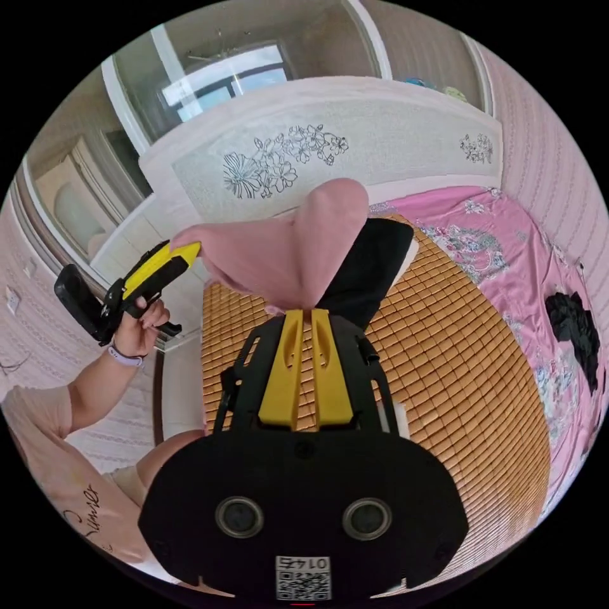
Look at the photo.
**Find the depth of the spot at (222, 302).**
64.3 centimetres.

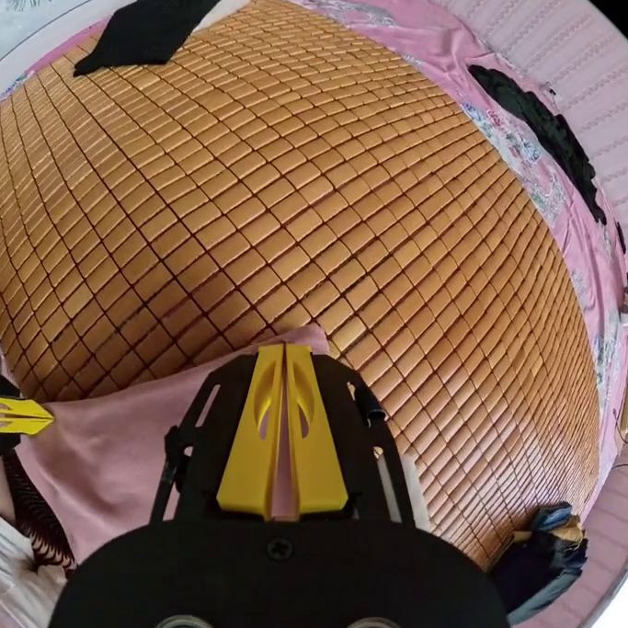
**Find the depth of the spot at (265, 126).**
31.5 centimetres.

